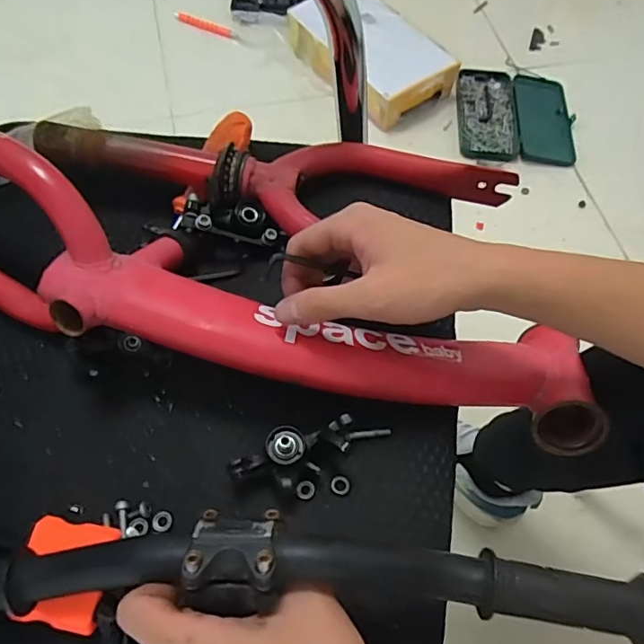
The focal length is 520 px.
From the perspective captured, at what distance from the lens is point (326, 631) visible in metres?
0.230

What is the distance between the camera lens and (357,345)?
0.334m

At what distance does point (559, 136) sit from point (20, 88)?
117.1 cm

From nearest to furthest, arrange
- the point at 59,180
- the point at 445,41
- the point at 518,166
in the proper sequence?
the point at 59,180 < the point at 518,166 < the point at 445,41

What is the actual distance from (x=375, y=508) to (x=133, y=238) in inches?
10.90

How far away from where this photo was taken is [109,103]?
1.192 m

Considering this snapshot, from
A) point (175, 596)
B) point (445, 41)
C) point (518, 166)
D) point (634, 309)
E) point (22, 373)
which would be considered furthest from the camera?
point (445, 41)

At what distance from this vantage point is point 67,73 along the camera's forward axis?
118.3 cm

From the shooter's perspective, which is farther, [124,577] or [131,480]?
[131,480]

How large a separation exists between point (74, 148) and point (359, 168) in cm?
22.3

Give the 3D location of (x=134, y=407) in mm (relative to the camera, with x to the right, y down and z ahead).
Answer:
(-131, 60, 360)

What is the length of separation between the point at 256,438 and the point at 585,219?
0.958 meters

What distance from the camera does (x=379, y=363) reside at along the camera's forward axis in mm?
327

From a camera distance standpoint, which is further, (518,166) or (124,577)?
(518,166)

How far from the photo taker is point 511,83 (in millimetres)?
1186

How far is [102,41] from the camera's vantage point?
3.969 feet

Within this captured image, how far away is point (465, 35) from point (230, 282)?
4.167 ft

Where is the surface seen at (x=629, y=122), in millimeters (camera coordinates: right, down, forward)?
(675, -437, 1171)

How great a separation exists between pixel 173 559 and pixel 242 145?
32.8cm

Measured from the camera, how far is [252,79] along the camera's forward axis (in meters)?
1.135

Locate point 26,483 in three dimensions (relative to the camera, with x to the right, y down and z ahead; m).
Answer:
(-0.190, 0.104, 0.329)

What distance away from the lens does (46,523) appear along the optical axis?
0.297 m

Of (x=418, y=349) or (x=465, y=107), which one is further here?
(x=465, y=107)
